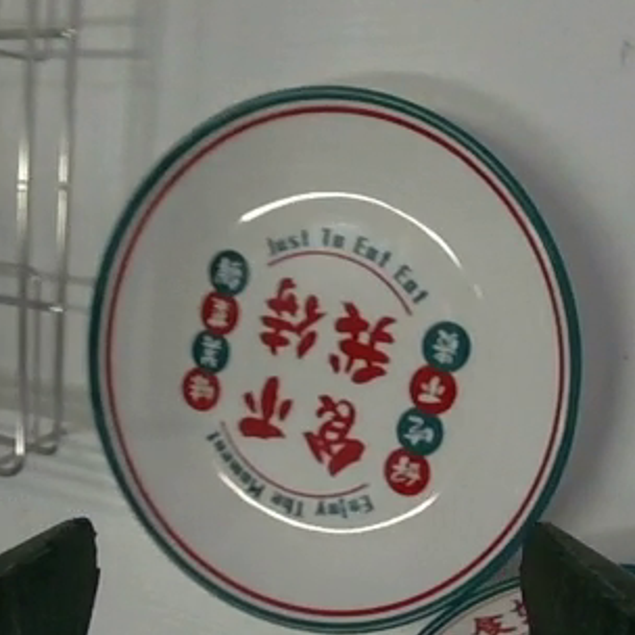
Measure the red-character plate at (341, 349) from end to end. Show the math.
Actual size ≈ 19.7 cm
Endpoints: (334, 88), (334, 627)
Apparent size = 627 − 88 = 539 px
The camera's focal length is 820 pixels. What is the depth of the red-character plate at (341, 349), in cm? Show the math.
Depth = focal length × actual size / apparent size = 820 × 19.7 / 539 = 30.0 cm
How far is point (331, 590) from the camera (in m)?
0.33
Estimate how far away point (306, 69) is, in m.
0.31
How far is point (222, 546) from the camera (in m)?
0.34
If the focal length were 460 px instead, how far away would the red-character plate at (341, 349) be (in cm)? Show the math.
Depth = focal length × actual size / apparent size = 460 × 19.7 / 539 = 16.8 cm
